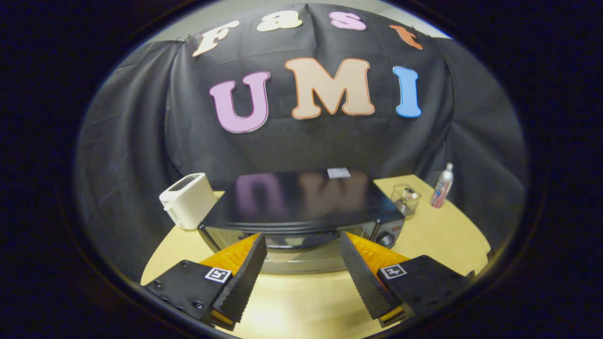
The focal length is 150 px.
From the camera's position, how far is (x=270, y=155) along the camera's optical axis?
2.125 ft

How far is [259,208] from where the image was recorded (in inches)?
9.28

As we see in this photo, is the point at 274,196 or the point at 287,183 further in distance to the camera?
the point at 287,183

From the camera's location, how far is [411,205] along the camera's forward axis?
15.78 inches

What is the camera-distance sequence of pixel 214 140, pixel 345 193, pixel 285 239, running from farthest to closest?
1. pixel 214 140
2. pixel 345 193
3. pixel 285 239

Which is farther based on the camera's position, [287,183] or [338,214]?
[287,183]

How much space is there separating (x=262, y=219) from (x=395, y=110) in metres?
0.703

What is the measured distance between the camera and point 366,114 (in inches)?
22.13

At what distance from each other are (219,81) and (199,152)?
1.331 feet

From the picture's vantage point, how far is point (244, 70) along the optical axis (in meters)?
0.463

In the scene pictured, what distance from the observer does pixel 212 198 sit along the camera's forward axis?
0.523 m

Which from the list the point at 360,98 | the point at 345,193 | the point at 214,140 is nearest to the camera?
the point at 345,193

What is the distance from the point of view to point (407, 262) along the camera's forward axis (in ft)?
0.209

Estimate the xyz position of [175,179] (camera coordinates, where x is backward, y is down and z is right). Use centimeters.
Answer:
(-65.7, 2.7, -75.1)

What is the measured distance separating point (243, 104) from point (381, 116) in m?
0.590

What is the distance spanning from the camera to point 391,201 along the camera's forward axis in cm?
22.2

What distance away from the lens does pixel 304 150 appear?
2.098 feet

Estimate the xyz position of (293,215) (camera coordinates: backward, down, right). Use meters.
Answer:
(-0.216, 0.067, -0.016)

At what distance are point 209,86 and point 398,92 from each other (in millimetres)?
858

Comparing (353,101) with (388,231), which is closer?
(388,231)

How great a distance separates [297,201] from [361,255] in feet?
0.547

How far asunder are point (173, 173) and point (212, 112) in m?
0.470

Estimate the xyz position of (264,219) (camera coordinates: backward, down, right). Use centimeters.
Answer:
(-21.1, 7.3, -5.9)
